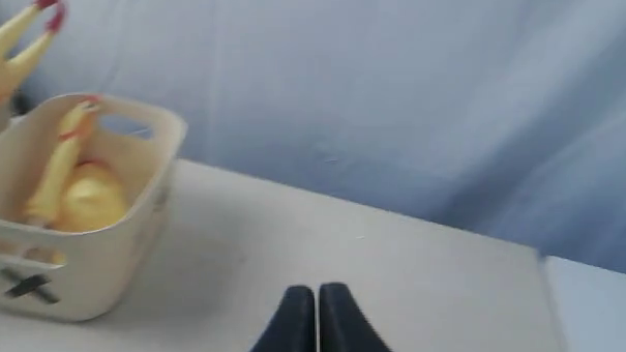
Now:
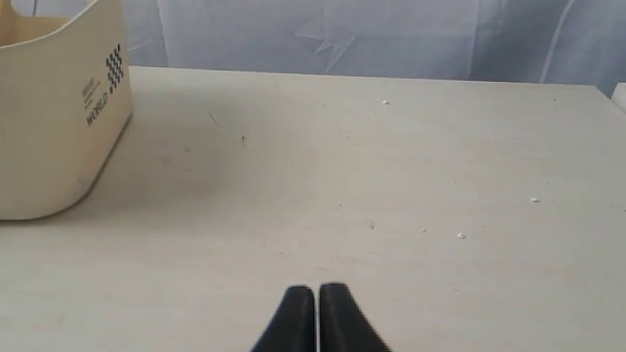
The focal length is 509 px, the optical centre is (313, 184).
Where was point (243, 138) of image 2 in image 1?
[245, 256]
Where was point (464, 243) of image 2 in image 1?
out of view
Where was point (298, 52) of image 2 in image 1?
[309, 158]
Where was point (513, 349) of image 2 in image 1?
out of view
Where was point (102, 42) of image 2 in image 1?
[157, 191]
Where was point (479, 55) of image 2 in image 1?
[456, 194]
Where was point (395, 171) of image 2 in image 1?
hidden
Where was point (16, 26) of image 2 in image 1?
[97, 138]
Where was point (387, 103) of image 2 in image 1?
[364, 237]
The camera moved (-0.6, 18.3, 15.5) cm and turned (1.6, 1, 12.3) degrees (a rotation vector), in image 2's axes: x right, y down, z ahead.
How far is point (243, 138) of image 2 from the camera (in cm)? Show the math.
Match in image 1: (245, 256)
Lens distortion: small
With the camera's turn undone = (245, 256) rotated by (-1.6, -1, -12.3) degrees = (254, 285)
Shift in y = 285 − 138 = 147 px
Pixels from centre = 285 − 184 = 101 px
Depth = (focal length × move down − pixels from centre × move ahead) / shift = (509 × 18.3 − 101 × 15.5) / 147 = (9314.7 − 1565.5) / 147 = 7749.2 / 147 = 52.7 cm
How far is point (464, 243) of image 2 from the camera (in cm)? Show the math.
Match in image 1: out of view, so can't triangulate
Depth ≈ 41.1 cm
